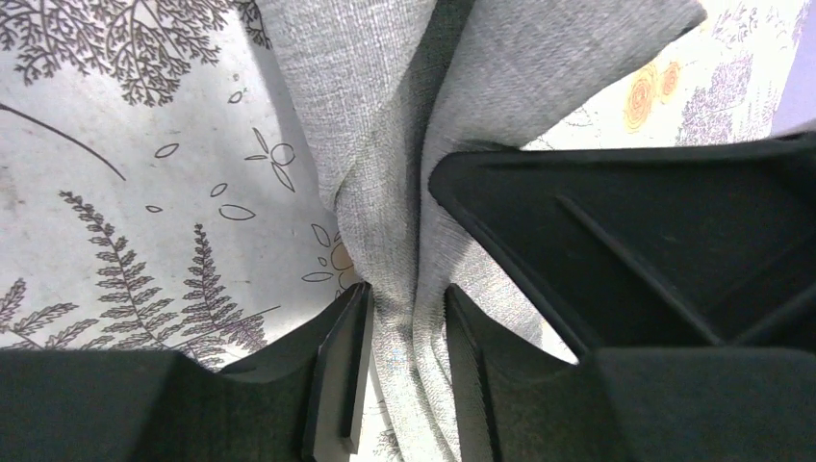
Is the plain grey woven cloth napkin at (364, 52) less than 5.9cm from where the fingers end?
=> No.
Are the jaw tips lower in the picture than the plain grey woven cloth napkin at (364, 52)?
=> Yes.
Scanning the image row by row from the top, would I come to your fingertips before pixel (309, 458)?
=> Yes.
